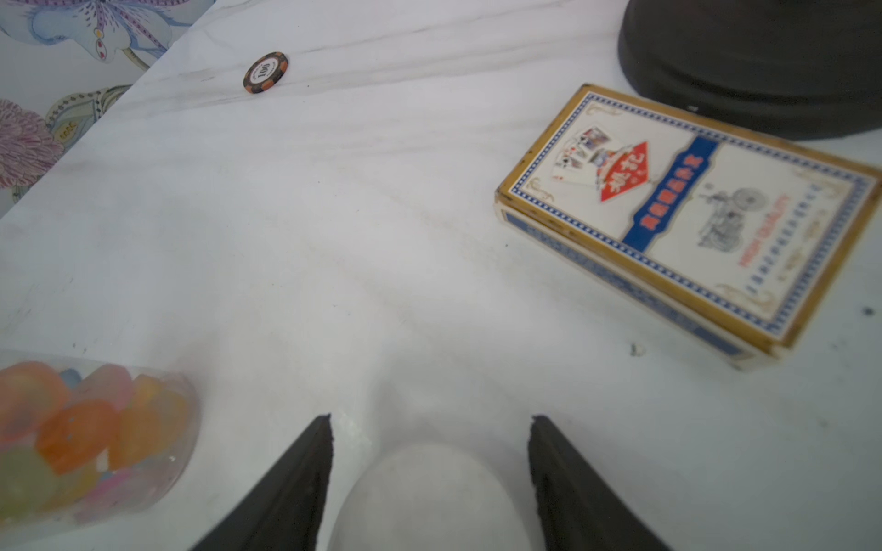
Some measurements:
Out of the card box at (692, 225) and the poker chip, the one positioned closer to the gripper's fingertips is the card box.
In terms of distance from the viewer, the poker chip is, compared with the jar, farther.
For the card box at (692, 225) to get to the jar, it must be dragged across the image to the left.
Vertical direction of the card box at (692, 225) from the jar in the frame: up
